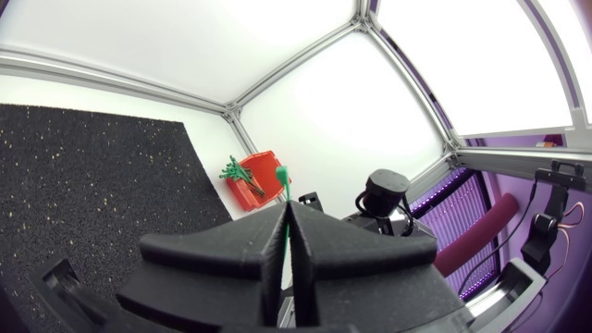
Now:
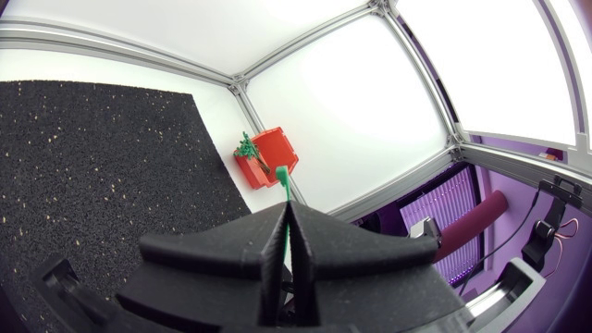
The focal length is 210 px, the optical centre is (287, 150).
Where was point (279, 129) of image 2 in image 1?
[271, 152]
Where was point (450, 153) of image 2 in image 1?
[447, 160]
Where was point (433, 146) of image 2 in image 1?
[429, 156]
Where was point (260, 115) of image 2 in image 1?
[253, 140]
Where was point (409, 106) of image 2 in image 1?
[400, 119]
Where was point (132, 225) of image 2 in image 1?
[121, 234]
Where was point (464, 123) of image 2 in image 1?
[457, 128]
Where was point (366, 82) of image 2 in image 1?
[355, 100]
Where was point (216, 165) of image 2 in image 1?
[205, 187]
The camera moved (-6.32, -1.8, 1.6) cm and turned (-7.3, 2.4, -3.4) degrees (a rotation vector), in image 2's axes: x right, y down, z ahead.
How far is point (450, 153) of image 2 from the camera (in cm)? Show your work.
Match in image 1: (447, 160)
Lens distortion: too large to triangulate
Depth ~ 69.9 cm
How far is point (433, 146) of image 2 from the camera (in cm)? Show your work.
Match in image 1: (429, 156)
Lens distortion: too large to triangulate
Depth ~ 75.4 cm
